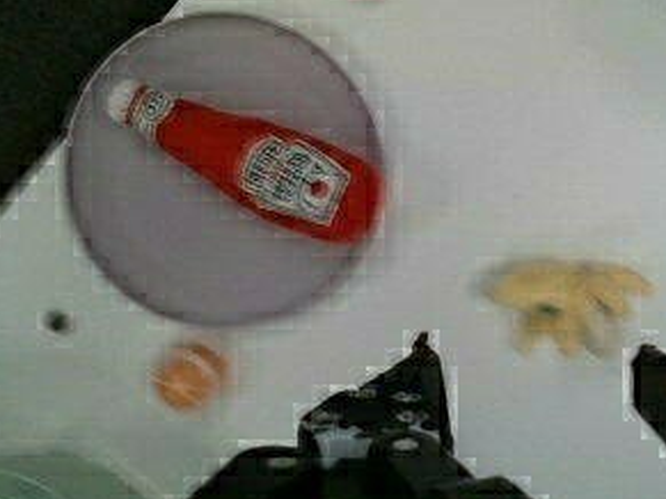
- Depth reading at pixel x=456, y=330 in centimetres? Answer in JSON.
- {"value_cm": 56.9}
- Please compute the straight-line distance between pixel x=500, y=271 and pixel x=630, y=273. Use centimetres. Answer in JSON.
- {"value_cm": 10.6}
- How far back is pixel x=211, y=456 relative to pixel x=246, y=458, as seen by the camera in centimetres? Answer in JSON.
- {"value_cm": 47.8}
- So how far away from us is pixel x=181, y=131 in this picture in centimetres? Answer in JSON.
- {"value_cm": 55.7}
